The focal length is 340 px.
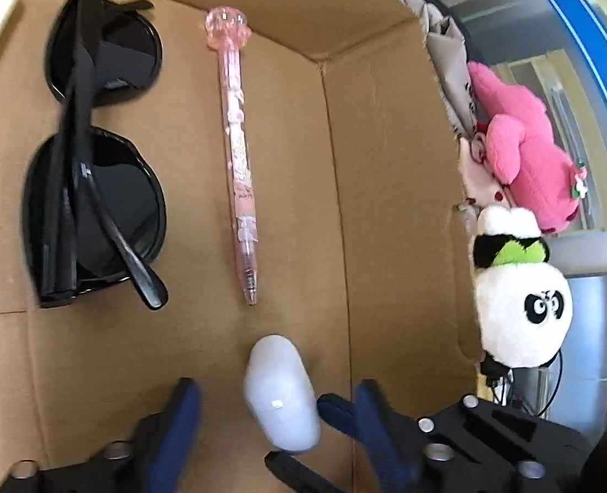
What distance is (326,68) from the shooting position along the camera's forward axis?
0.778 ft

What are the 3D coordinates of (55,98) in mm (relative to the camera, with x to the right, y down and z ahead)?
(-100, -67, 103)

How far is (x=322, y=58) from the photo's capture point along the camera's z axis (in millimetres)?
234

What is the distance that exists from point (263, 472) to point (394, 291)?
125 mm

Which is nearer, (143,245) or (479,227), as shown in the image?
(143,245)

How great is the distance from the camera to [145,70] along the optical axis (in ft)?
0.430

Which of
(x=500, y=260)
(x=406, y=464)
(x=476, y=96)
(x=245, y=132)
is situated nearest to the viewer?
(x=406, y=464)

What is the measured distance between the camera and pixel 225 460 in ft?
0.434

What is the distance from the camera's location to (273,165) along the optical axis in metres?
0.187

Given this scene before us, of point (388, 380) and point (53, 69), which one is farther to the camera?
point (388, 380)

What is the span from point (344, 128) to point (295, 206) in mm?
74

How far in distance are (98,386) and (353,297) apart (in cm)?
15.5

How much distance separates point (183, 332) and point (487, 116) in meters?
0.650

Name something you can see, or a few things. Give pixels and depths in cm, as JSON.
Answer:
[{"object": "earbud case", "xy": [281, 393], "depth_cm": 12.2}, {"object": "box", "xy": [392, 193], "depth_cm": 19.6}, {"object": "pen", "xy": [240, 155], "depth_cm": 15.8}]

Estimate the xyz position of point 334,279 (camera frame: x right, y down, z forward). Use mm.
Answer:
(19, 20, 208)

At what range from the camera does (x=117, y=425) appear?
102 mm

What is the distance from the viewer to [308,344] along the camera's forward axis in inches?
7.24

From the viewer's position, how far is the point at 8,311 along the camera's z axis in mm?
82
